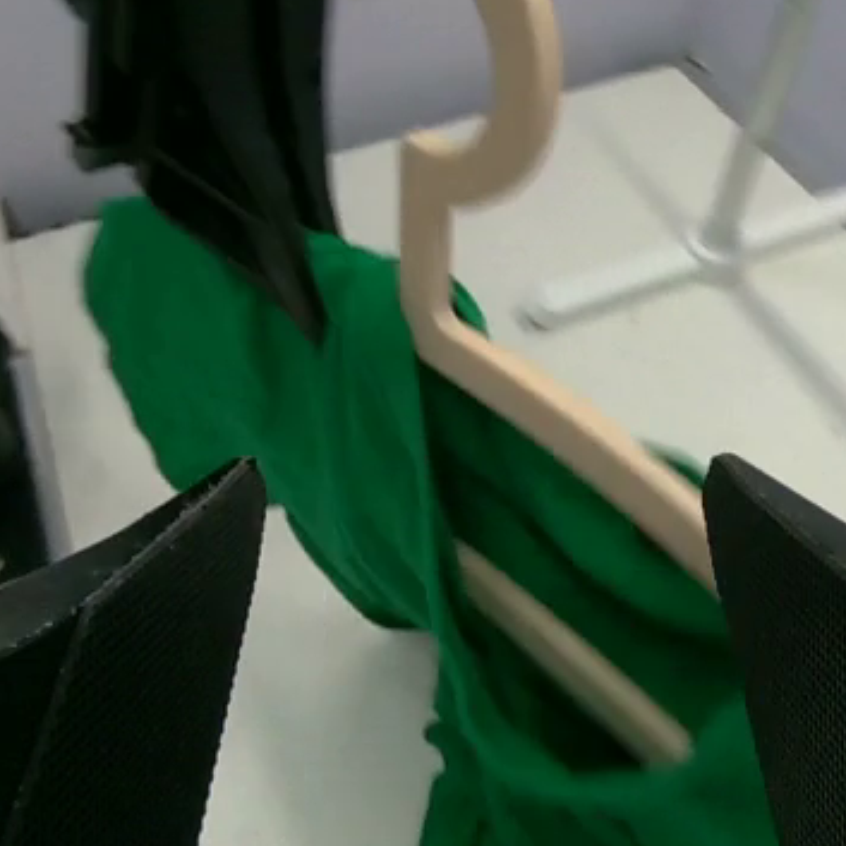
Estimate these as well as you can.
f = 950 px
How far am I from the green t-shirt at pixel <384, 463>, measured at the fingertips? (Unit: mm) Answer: 160 millimeters.
